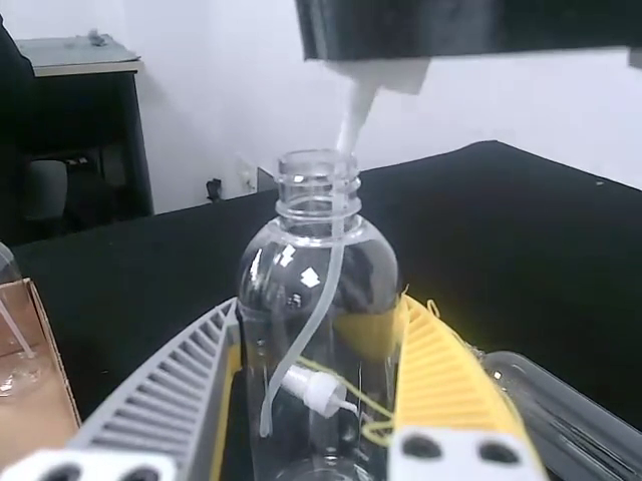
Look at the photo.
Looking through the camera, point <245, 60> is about 55.6 inches away.
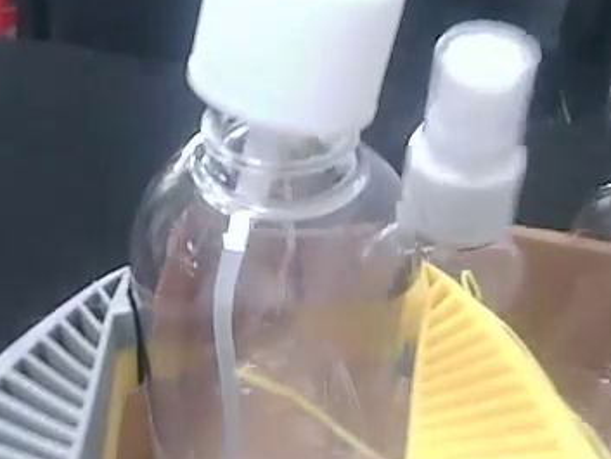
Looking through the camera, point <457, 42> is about 5.4 inches away.
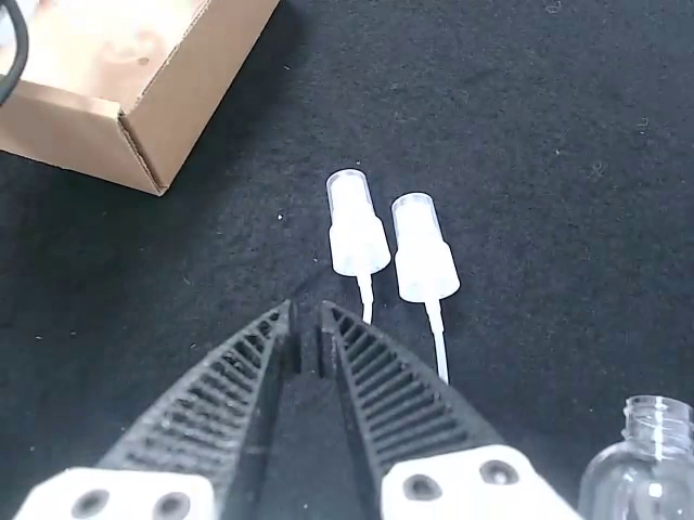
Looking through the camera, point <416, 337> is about 7.5 inches away.
